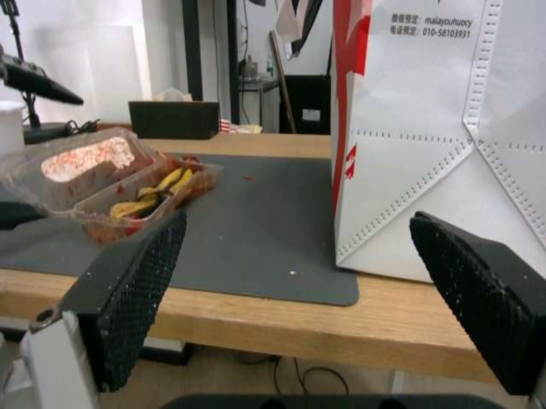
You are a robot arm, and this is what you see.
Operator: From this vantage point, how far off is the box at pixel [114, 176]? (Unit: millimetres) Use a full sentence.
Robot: Looking through the camera, the box at pixel [114, 176] is about 393 mm away.
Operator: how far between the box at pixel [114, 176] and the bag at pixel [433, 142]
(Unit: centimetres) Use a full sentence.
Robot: The direct distance between the box at pixel [114, 176] and the bag at pixel [433, 142] works out to 39.7 cm.
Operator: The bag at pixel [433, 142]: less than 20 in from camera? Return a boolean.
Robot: true
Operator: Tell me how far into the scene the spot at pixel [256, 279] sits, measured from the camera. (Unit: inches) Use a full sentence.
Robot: From the lens, the spot at pixel [256, 279] is about 10.4 in away.
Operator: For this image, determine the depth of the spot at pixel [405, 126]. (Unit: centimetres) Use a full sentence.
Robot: The camera is separated from the spot at pixel [405, 126] by 21.1 cm.
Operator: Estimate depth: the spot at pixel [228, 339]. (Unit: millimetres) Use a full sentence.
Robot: The estimated depth of the spot at pixel [228, 339] from the camera is 223 mm.
